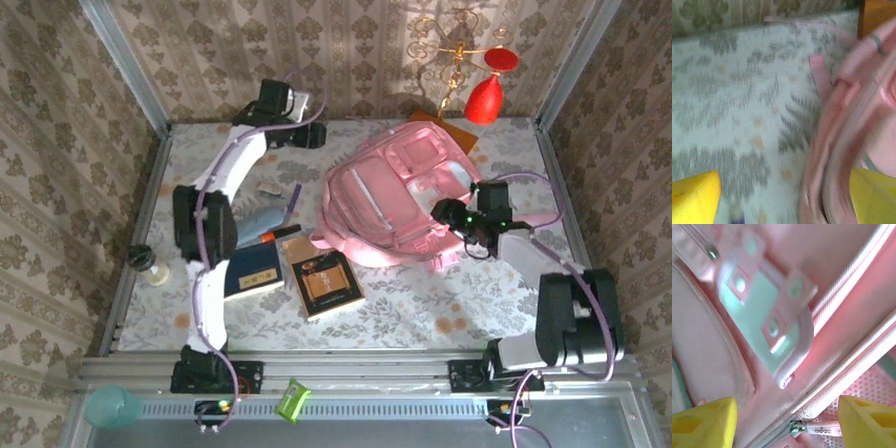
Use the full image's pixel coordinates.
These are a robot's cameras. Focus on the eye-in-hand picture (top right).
Am I, at my fingertips, closer than 0.3 m to the loose strap at [819, 79]?
a. No
b. Yes

b. Yes

